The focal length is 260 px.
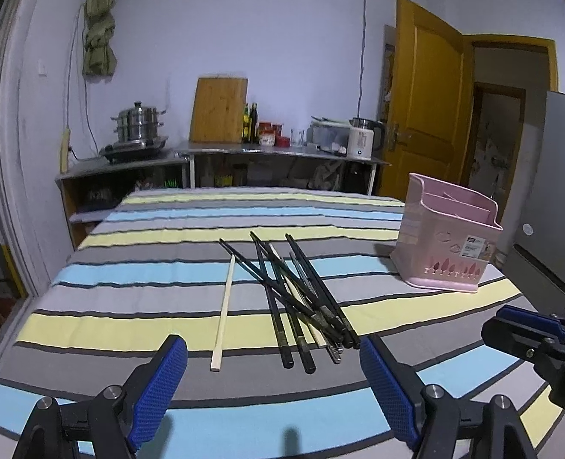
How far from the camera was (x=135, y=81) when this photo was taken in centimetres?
129.1

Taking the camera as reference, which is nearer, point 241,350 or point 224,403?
point 224,403

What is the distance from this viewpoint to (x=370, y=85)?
1.669 m

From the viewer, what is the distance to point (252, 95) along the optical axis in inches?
60.52

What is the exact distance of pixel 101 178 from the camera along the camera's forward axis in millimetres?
1189

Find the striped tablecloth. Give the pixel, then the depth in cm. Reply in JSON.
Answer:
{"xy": [174, 275], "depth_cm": 29.7}

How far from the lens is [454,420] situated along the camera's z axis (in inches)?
1.91

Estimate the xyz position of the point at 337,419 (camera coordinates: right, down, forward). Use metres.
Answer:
(0.042, 0.137, 0.152)

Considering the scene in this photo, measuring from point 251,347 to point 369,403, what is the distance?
113 millimetres

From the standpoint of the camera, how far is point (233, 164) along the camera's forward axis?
1573 mm

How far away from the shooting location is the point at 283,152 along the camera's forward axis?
4.221 feet

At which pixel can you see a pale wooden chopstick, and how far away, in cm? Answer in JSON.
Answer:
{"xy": [224, 309], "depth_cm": 25.2}

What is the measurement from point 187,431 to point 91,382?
9.5cm

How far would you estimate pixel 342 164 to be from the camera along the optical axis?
1.645 meters

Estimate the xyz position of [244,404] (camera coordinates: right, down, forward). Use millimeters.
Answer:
(-28, 127, 159)

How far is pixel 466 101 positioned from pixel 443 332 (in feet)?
6.939

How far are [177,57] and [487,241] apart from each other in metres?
1.777

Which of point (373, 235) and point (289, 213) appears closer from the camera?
point (373, 235)
